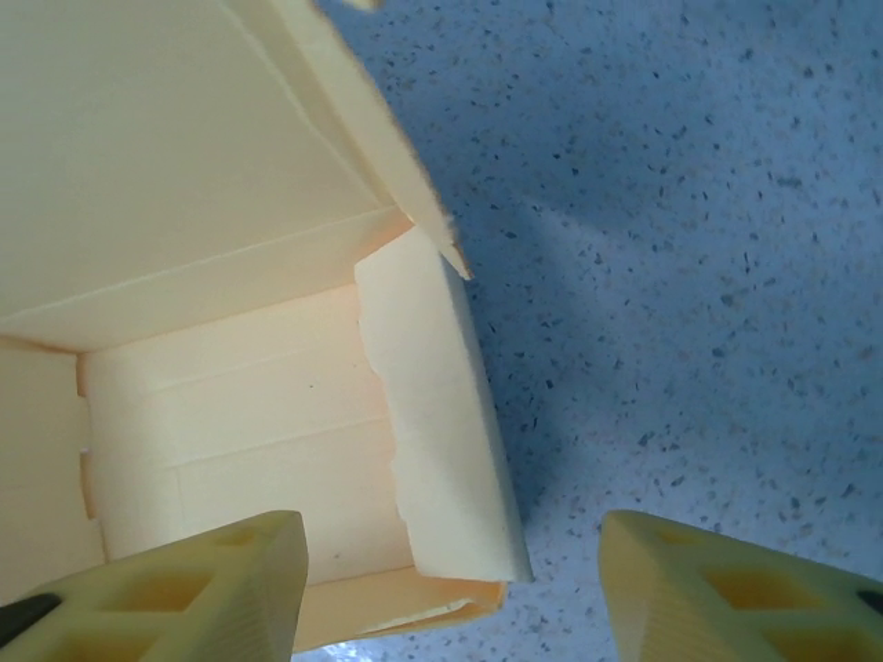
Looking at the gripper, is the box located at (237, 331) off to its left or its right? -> For the box located at (237, 331), it's left.
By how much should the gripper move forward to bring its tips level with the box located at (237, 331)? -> Looks like 10.8 cm.
